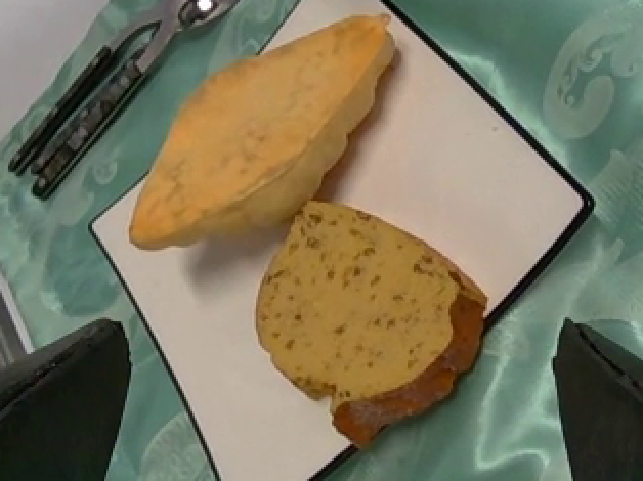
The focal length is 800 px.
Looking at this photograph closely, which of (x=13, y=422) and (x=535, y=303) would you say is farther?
(x=535, y=303)

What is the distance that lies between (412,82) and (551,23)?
71 millimetres

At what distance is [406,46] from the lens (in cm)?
39.6

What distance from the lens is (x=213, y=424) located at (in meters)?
0.397

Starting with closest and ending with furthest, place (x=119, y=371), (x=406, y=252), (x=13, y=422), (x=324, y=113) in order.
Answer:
(x=13, y=422)
(x=119, y=371)
(x=406, y=252)
(x=324, y=113)

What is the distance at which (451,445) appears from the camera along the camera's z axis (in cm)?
33.1

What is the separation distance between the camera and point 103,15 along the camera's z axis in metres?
0.573

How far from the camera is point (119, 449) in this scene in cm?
43.7

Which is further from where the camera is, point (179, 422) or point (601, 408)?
point (179, 422)

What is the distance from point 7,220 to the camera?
0.569 m

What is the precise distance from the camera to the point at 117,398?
0.145 metres

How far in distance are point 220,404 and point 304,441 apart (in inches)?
2.19

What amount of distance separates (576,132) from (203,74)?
24.4 cm

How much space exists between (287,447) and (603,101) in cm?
20.8

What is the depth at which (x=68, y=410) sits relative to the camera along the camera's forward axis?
0.121 metres

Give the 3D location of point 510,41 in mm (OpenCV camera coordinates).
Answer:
(89, -93, 373)

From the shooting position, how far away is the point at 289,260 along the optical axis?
381 millimetres

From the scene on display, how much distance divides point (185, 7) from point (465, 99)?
0.754ft

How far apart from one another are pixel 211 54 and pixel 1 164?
19.8 centimetres

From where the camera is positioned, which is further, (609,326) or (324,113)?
(324,113)

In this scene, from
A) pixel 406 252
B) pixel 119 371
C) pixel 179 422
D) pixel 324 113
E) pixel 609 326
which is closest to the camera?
pixel 119 371

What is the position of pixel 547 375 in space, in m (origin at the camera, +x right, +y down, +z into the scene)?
(0.091, 0.054, 0.315)

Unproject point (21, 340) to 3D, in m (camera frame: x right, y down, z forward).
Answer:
(-0.193, 0.065, 0.529)
